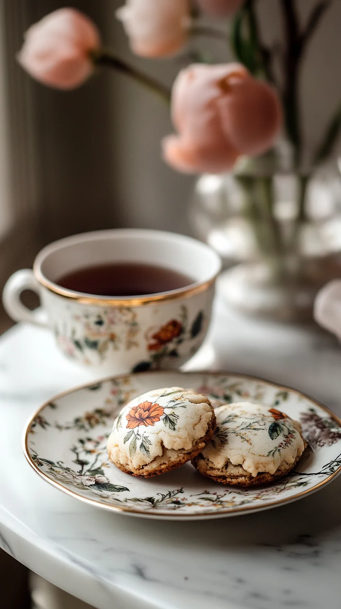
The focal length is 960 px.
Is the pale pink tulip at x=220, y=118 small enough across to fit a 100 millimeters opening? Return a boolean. true
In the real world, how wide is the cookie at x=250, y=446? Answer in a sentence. The width of the cookie at x=250, y=446 is 51 millimeters.
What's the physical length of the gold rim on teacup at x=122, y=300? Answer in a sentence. The true length of the gold rim on teacup at x=122, y=300, not its pixel size, is 97 millimeters.
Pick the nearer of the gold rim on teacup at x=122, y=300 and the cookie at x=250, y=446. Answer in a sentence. For the gold rim on teacup at x=122, y=300 versus the cookie at x=250, y=446, closer to the camera is the cookie.
